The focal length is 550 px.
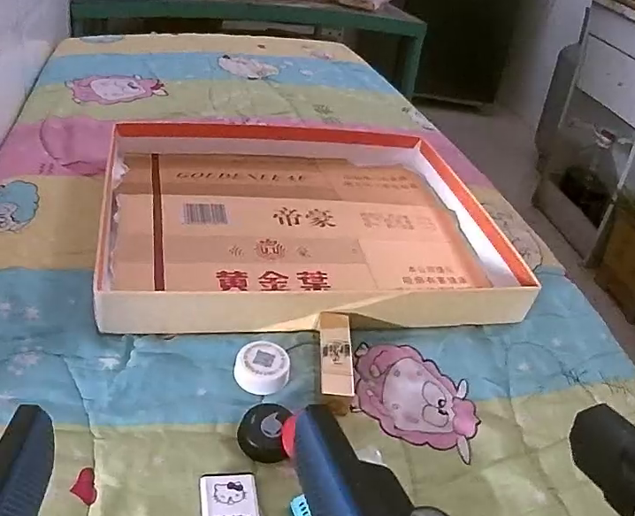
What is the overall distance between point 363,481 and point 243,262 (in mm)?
283

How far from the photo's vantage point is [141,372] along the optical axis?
275mm

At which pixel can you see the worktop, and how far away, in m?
(42,295), 0.304 m

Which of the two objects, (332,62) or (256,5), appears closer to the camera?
(332,62)

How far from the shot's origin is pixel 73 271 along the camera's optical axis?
32.7cm

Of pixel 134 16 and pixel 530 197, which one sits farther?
pixel 530 197

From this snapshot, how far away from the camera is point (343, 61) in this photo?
0.830m

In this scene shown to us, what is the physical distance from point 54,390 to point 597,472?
0.249 meters

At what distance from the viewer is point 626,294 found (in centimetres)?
133.0

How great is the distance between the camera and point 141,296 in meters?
0.281

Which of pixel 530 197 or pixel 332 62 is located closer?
pixel 332 62

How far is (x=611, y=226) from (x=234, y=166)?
50.93 inches

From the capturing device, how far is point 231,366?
0.296 metres

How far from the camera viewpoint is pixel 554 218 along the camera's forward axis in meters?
1.646

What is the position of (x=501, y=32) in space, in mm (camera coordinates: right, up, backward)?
(888, 1001, -2240)

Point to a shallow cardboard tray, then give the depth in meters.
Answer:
(493, 308), 0.361 meters

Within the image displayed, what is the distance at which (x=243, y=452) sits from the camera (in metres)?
0.253

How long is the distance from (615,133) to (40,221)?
1.611 meters

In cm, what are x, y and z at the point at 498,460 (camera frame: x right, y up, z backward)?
(10.6, -10.9, -27.9)
